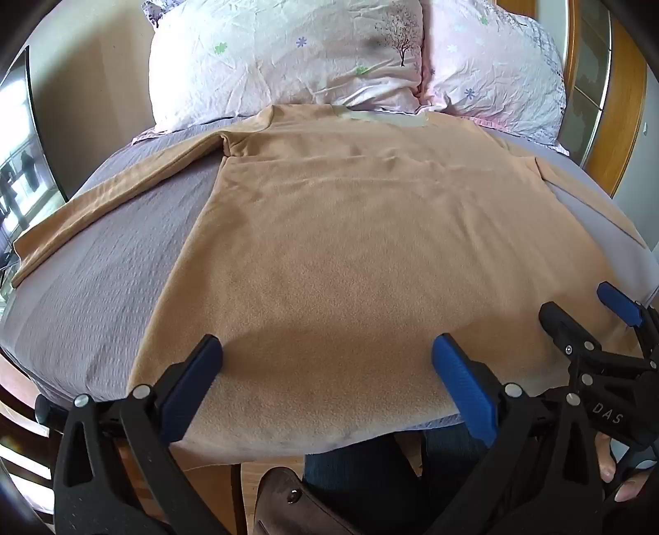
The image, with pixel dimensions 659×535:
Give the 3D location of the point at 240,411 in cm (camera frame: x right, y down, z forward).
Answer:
(-3.8, 6.2, 9.1)

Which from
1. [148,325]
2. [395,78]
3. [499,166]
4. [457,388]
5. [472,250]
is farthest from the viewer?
[395,78]

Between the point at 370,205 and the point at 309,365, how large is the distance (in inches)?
4.96

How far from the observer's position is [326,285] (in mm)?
135

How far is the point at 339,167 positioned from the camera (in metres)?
0.228

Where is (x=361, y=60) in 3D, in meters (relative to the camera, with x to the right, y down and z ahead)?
(0.057, -0.377, 0.355)

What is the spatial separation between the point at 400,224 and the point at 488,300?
79mm

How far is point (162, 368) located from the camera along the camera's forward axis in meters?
0.096

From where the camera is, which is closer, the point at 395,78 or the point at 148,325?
the point at 148,325

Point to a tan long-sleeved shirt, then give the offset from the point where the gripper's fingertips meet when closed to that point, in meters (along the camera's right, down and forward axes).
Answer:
(350, 247), offset (0.013, -0.046, 0.023)

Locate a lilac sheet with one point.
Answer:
[103, 296]

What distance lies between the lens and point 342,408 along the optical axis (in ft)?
0.308

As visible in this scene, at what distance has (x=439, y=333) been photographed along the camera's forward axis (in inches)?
4.56

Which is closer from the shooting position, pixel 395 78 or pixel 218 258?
pixel 218 258

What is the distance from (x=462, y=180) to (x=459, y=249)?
0.116 meters

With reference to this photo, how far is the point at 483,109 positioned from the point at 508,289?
1.703ft

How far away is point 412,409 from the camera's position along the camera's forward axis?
9.4cm

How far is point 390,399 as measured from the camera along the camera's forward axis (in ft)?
0.315

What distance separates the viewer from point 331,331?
4.61 inches
